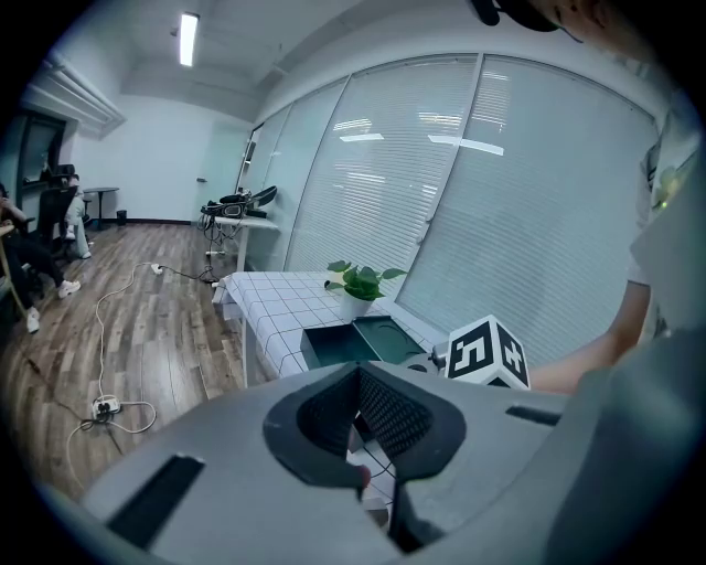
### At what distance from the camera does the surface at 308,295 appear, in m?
0.588

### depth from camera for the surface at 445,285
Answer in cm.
69.2

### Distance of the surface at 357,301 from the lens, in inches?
18.9

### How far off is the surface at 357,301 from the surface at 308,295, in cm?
20.8

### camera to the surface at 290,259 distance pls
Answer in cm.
146.4

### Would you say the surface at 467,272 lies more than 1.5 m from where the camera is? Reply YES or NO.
NO.

